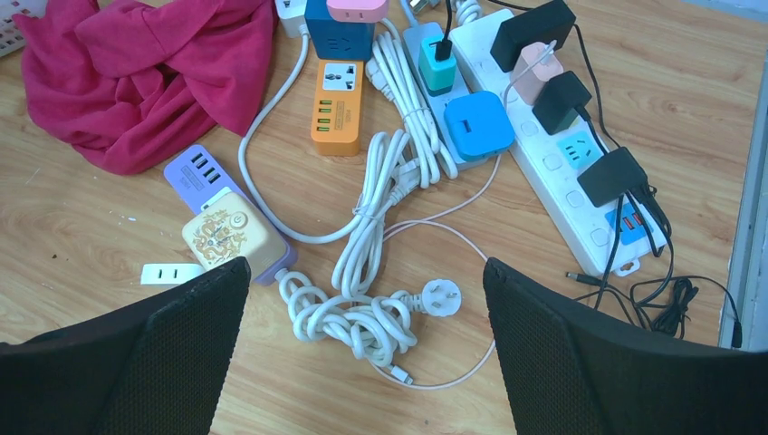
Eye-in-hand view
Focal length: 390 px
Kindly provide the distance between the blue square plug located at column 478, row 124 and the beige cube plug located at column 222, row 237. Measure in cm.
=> 25.7 centimeters
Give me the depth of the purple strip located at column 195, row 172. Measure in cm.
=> 39.0 centimeters
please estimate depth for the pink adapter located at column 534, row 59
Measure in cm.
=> 37.1 centimeters
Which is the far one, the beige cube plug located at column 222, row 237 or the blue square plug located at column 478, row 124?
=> the blue square plug
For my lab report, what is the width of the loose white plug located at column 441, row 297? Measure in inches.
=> 1.6 inches
